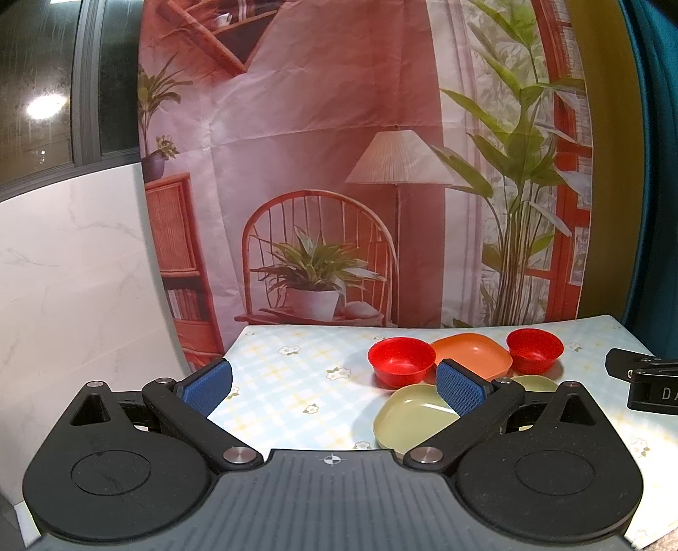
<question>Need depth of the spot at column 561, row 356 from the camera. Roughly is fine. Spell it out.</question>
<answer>five hundred twenty millimetres</answer>
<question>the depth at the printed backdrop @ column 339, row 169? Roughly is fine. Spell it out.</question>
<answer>seven hundred seven millimetres</answer>
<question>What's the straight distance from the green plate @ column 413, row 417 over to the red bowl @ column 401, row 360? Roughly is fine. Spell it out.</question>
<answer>one hundred forty-three millimetres</answer>
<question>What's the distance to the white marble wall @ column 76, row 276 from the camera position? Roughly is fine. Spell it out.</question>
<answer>seven hundred ninety-seven millimetres</answer>
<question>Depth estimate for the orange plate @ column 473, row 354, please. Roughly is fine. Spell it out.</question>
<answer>five hundred seventy-nine millimetres</answer>
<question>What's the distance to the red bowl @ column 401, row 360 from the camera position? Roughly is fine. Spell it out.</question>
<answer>five hundred eighty millimetres</answer>
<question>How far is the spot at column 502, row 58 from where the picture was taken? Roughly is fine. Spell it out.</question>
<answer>five hundred nine millimetres</answer>
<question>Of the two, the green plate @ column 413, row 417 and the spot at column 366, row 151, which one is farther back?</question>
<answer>the spot at column 366, row 151</answer>
